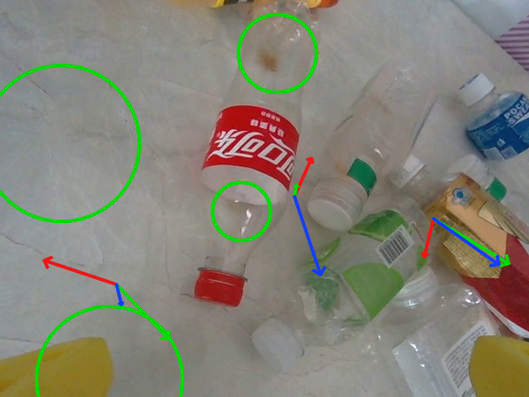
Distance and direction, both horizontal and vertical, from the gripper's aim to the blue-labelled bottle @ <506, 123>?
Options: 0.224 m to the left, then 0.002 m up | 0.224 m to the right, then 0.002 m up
0.224 m to the right, then 0.002 m up
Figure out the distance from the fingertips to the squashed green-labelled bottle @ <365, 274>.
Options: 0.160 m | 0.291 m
0.160 m
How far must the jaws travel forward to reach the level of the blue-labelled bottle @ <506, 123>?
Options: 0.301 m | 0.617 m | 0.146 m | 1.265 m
0.301 m
